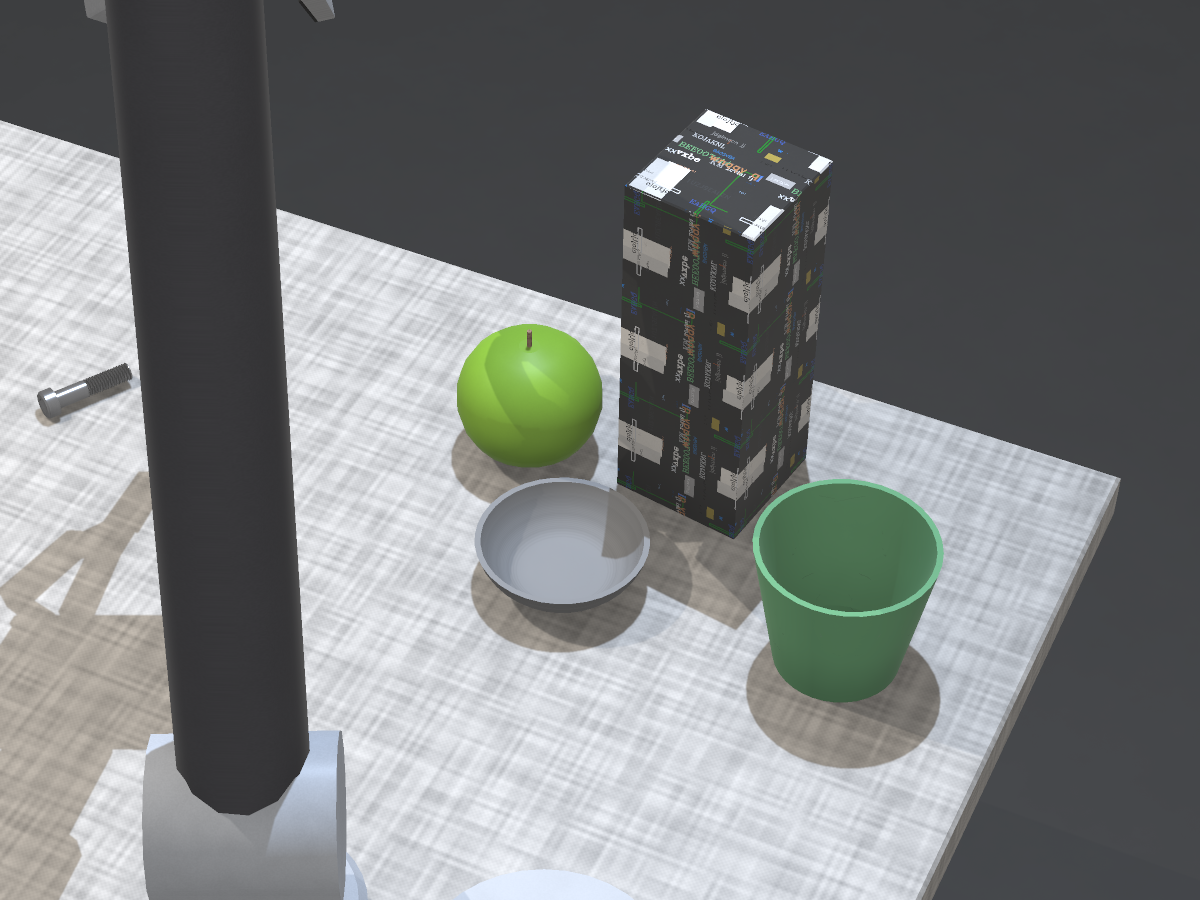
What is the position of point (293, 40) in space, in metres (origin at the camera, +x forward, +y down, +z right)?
(2.867, -0.425, -0.318)

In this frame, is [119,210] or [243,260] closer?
[243,260]

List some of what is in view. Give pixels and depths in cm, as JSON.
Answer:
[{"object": "bolt", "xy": [81, 390], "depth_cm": 147.3}, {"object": "cup", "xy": [845, 571], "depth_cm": 136.6}]

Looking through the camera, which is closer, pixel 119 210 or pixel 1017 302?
pixel 119 210

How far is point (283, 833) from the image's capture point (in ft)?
3.706

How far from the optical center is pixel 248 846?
44.47 inches

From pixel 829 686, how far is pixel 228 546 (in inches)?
14.75

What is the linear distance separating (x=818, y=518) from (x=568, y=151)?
1.438 metres

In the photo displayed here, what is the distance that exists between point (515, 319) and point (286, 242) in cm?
14.7

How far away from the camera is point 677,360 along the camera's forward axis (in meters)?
1.357

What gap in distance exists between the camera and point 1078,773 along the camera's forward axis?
2.181 m

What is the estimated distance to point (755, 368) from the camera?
1.343m

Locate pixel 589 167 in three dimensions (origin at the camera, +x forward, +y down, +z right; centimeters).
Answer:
(272.2, -27.8, -1.0)

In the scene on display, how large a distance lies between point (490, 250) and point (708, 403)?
1.287 m

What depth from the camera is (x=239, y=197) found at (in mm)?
992

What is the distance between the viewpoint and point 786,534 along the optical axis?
1341 mm

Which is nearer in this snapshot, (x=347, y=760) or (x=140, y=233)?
(x=140, y=233)

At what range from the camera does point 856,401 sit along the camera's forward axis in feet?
4.892
